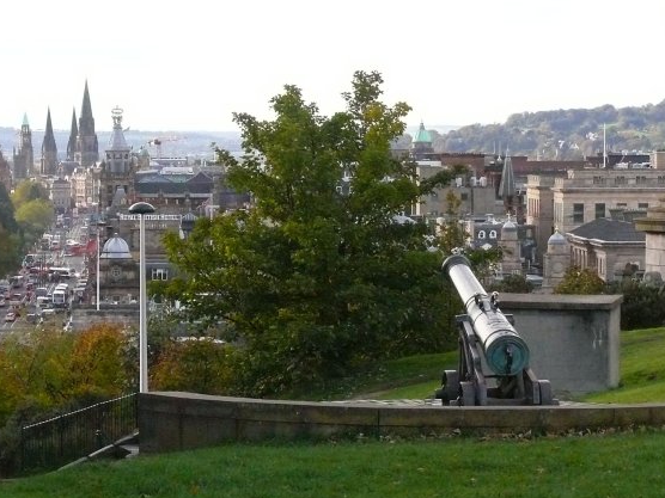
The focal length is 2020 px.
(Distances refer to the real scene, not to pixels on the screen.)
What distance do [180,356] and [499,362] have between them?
28.7 metres

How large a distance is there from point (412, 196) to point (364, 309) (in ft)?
11.4

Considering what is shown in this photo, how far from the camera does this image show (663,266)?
43.3 metres

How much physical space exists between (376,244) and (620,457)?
808 inches

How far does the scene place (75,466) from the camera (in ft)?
62.0

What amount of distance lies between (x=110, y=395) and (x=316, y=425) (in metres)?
32.9

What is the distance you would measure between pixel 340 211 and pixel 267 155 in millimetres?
1978

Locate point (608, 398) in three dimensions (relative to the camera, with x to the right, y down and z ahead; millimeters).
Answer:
(3331, 1808, 24515)

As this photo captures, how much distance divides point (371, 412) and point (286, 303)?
17.4 m

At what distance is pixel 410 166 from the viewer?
41.4 m

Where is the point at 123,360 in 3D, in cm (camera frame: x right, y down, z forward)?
(-670, 357, 6468)

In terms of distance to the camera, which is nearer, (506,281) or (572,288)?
(572,288)

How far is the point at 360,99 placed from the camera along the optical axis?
41.6 m

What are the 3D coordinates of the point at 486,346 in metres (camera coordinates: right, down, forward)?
(1.54, 0.98, 20.33)

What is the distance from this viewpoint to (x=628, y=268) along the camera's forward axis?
51.1 meters

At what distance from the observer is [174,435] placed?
68.2 feet

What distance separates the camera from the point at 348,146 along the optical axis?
38.9 metres

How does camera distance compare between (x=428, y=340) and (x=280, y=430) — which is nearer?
(x=280, y=430)

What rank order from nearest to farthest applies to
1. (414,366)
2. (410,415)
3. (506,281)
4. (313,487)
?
1. (313,487)
2. (410,415)
3. (414,366)
4. (506,281)

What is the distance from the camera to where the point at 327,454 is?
17.9m

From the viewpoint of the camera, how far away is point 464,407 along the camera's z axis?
19408mm

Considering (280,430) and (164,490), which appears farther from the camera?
(280,430)

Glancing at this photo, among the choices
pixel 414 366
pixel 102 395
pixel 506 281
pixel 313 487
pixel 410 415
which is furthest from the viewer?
pixel 506 281
